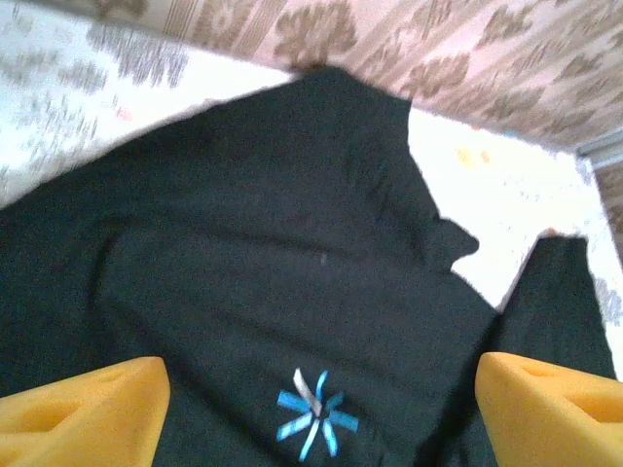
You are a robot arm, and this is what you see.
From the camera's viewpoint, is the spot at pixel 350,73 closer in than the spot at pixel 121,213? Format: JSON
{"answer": false}
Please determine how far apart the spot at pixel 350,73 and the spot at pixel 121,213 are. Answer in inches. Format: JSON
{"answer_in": 9.2}
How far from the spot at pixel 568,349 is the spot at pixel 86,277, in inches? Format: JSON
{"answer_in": 17.5}
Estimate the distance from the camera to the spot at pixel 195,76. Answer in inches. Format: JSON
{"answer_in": 9.7}
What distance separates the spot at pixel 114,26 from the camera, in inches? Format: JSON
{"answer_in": 8.9}
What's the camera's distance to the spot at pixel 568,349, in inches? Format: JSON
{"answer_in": 15.5}
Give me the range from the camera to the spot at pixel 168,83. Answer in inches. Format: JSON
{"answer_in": 9.3}
